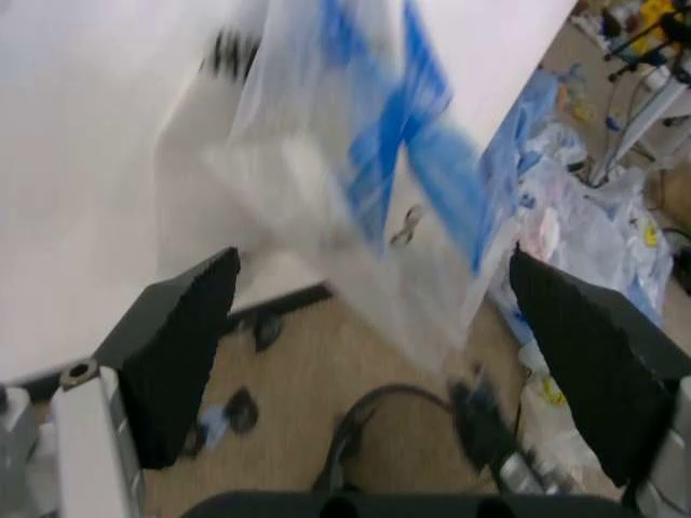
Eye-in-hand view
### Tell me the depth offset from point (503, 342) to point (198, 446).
Approximately -35.7 cm

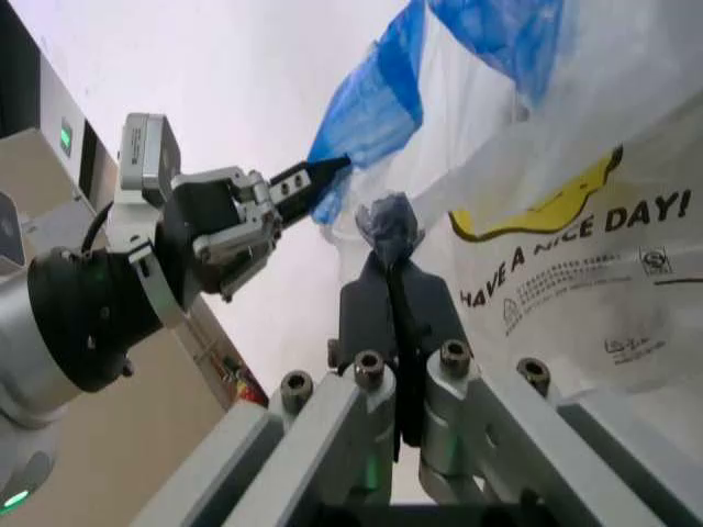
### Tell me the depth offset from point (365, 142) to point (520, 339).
Approximately 20.1 cm

